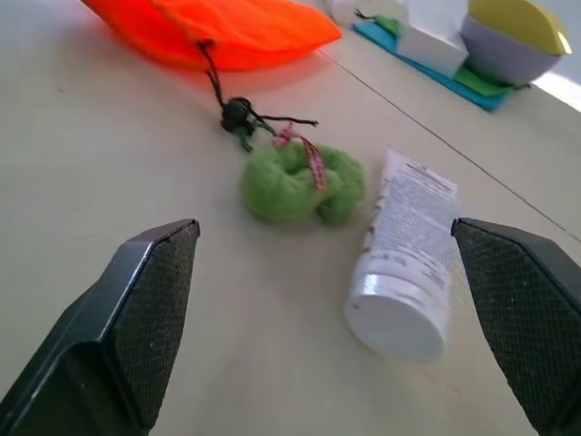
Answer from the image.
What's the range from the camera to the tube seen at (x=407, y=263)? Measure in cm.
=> It's about 16 centimetres away.
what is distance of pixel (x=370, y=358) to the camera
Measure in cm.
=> I'd say 15 centimetres.
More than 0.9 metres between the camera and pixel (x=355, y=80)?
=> No
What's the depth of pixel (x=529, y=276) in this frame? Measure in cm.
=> Somewhere near 7 centimetres.
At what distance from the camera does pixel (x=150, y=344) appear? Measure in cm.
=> I'd estimate 7 centimetres.
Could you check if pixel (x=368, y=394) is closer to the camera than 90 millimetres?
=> No
